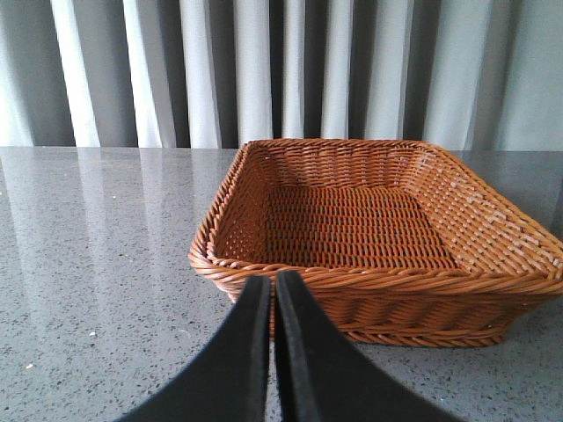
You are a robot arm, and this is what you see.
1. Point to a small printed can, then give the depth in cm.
I don't see a small printed can.
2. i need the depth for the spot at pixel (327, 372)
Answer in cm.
Approx. 6.8 cm
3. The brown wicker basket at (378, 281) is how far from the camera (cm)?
Approx. 24.7 cm
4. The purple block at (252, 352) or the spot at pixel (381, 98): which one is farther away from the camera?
I don't see a purple block.
